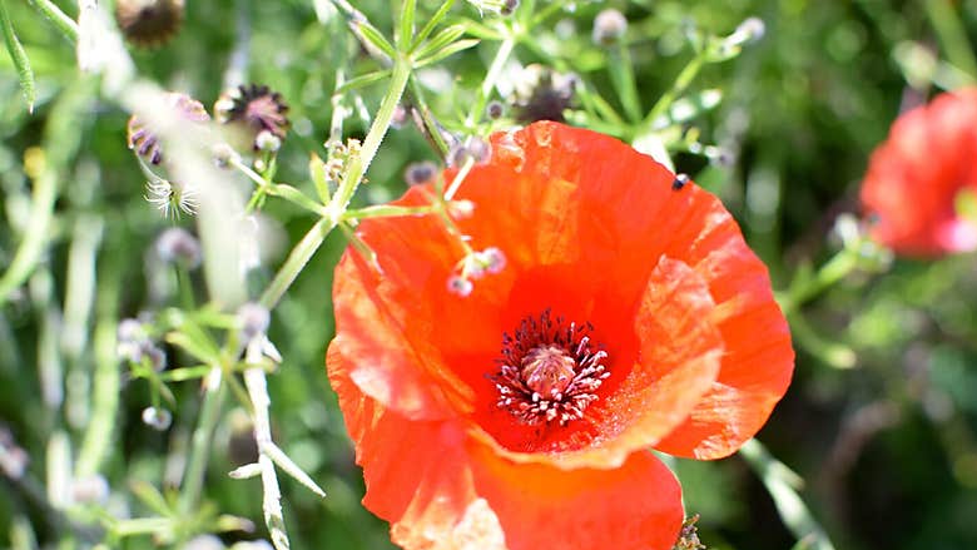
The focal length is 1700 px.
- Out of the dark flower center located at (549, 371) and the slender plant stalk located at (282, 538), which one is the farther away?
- the dark flower center
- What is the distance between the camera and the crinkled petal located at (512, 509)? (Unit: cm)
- 23.5 centimetres
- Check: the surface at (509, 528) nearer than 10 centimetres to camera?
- no
